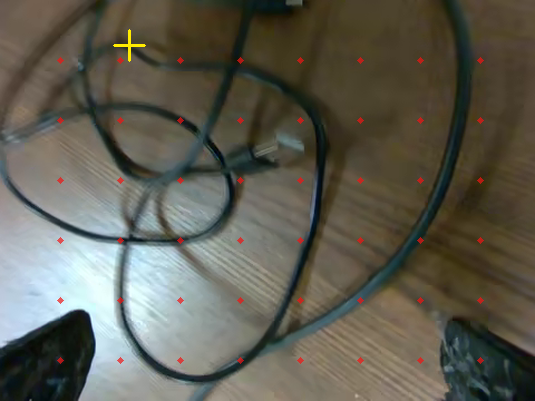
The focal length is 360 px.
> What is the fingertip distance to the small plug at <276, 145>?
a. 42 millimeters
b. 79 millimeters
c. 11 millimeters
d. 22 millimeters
b. 79 millimeters
